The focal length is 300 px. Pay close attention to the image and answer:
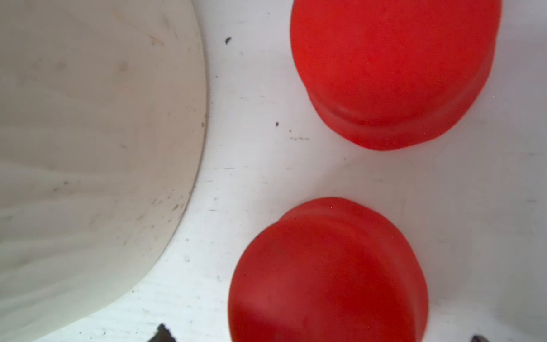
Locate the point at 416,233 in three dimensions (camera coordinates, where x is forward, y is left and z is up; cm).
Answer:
(11.0, -5.5, -2.2)

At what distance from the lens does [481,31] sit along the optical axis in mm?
79

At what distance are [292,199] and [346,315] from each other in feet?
0.17

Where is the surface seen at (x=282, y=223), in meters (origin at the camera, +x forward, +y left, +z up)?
(0.105, -0.004, -0.017)

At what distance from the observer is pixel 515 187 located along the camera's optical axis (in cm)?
9.6

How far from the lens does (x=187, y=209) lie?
0.16m

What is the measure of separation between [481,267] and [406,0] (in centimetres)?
8.8

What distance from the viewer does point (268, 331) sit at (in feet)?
0.33

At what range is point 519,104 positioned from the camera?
97mm

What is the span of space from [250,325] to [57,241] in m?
0.07

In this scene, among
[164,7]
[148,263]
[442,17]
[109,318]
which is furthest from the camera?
[109,318]

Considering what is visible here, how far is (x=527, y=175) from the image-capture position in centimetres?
9.4

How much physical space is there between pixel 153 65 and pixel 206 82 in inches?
1.27

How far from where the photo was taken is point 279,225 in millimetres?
105

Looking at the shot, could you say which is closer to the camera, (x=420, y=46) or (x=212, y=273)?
(x=420, y=46)

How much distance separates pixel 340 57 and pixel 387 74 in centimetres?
1.6

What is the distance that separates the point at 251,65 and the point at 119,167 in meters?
0.07

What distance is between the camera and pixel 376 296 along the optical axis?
8.7 centimetres

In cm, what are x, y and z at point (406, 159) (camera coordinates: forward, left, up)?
(11.3, -5.2, 0.4)

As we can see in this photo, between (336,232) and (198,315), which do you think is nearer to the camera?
(336,232)

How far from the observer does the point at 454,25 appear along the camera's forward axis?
0.08 metres

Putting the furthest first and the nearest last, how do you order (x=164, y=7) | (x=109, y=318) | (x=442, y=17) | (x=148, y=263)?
(x=109, y=318) > (x=148, y=263) > (x=164, y=7) > (x=442, y=17)

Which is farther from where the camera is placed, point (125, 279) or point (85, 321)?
point (85, 321)
